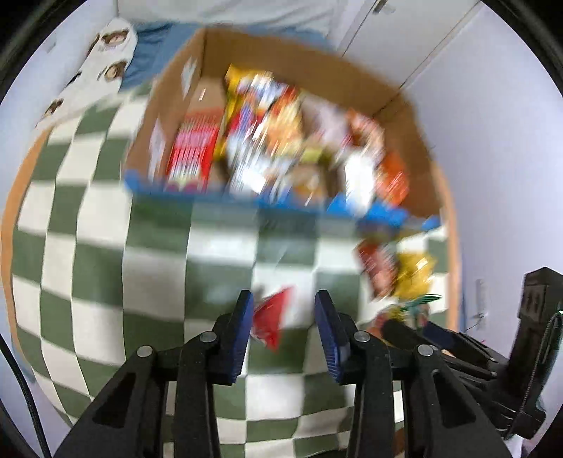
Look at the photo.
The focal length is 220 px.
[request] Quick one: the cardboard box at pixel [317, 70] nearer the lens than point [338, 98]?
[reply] Yes.
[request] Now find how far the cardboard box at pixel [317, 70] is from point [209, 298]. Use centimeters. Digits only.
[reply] 35.8
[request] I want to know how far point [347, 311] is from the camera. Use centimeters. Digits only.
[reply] 28.0
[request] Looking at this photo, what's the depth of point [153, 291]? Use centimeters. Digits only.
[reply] 20.7
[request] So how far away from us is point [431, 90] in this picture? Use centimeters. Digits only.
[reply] 140.0
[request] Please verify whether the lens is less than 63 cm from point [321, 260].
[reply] Yes.
